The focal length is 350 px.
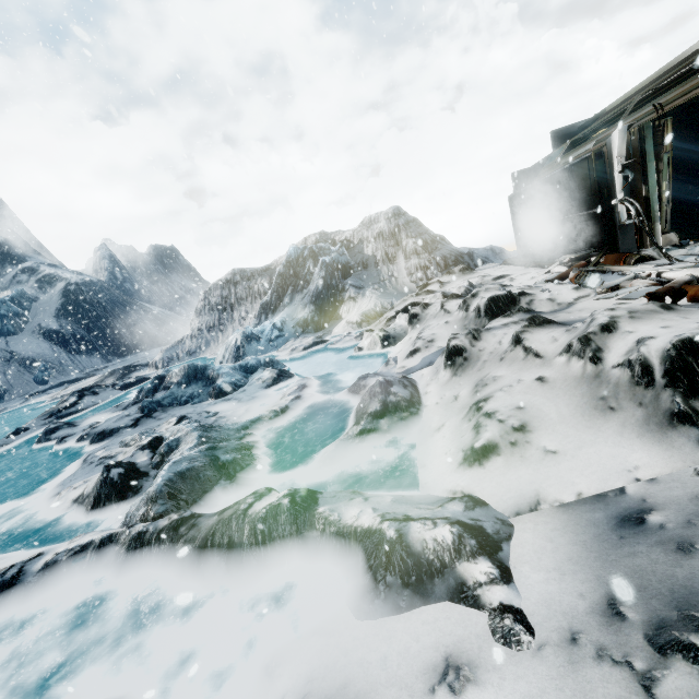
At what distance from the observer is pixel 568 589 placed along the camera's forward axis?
2379mm

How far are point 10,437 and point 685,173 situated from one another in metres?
29.6

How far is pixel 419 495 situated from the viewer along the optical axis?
414 cm

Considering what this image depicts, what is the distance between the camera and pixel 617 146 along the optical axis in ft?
23.2

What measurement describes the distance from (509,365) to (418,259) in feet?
49.7

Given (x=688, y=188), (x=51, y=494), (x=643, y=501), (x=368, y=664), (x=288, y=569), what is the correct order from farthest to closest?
(x=688, y=188) > (x=51, y=494) > (x=288, y=569) > (x=643, y=501) > (x=368, y=664)

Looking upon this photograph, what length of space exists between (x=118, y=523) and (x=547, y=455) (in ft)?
20.5

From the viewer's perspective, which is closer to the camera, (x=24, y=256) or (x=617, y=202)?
(x=617, y=202)

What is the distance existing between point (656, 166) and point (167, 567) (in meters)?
11.3

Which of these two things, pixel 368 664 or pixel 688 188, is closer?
pixel 368 664

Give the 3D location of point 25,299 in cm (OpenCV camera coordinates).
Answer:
(-3683, -565, 3975)

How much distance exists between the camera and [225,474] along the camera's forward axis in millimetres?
5703

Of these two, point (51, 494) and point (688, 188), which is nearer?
point (51, 494)

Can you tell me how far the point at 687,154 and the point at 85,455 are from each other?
2408 cm

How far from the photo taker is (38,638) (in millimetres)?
3918

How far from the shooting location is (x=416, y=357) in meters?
8.59

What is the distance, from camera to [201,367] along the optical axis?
12086 millimetres

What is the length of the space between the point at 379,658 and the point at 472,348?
4918 mm

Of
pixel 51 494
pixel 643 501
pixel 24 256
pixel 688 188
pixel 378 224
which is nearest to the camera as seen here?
pixel 643 501

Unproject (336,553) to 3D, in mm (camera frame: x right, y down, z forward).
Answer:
(-132, 2138, 3668)

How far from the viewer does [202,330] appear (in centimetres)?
2497

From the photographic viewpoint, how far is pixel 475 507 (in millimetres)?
3463

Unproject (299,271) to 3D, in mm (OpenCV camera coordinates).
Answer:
(-3148, -4947, 22141)
